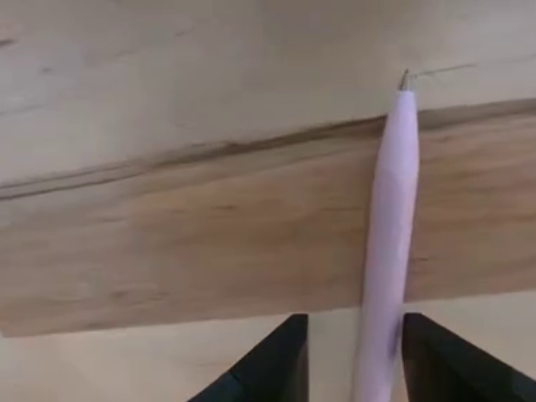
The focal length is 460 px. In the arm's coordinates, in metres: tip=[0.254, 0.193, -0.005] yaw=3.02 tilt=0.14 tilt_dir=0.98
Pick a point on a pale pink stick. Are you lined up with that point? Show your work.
Pale pink stick: pixel (383, 267)
Where the gripper would land: (362, 325)
Gap right in the image ≈ 0.004 m
Gap up in the image ≈ 0.017 m
Image right, in the arm's axes = (cos(yaw), sin(yaw)) = (cos(3.02), sin(3.02)) = (-0.993, 0.121)
Image up, in the arm's axes = (-sin(yaw), cos(yaw)) = (-0.121, -0.993)
Move = gap right × image right + gap up × image up = 0.004 × (-0.993, 0.121) + 0.017 × (-0.121, -0.993) = (-0.006, -0.016) m
Goal = tip + move = (0.254, 0.193) + (-0.006, -0.016) = (0.248, 0.177) m
Length of the move = √((-0.006)² + (-0.016)²) = 0.017 m
Lined up (within 0.02 m)? 0.017 < 0.02, so yes
